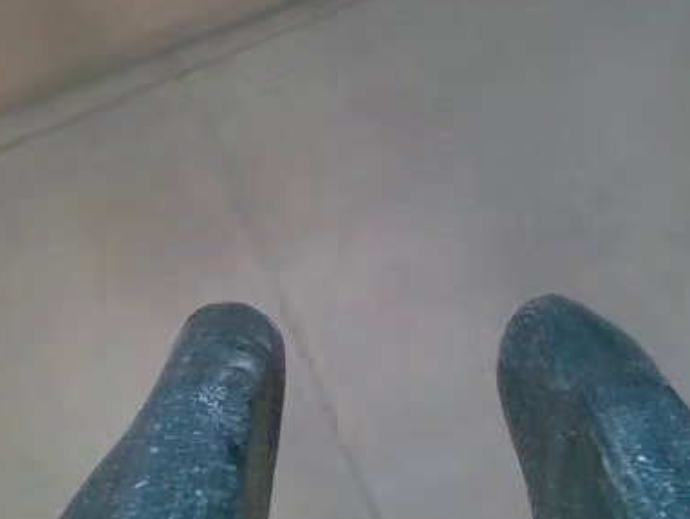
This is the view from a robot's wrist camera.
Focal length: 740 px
Ranking point 214,292 and point 551,315 by distance from the camera, which comes out farther? Reply in plain English.
That would be point 214,292.
In this image, is point 201,15 over 60 inches away from the camera?
no
dist point 214,292 to point 201,15? [inches] Reply in plain English.
Around 10.1 inches, point to point.
Quick one: depth of point 302,310? [inches] Reply in plain English.
Depth: 26.7 inches.
How far apart are point 158,80 and point 551,315 in real space, point to point? [inches] Reply in plain English.
I get 26.9 inches.
